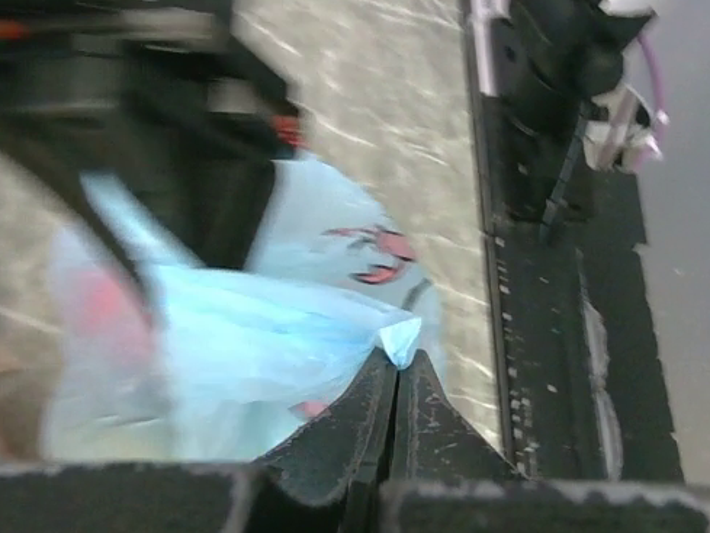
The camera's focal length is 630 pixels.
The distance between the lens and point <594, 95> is 40.8 centimeters.
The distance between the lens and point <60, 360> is 41.0 centimeters.
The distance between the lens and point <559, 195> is 45.6 centimeters.
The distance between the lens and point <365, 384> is 11.4 centimeters.
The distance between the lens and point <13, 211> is 44.9 centimeters.
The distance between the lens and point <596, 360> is 42.6 centimeters.
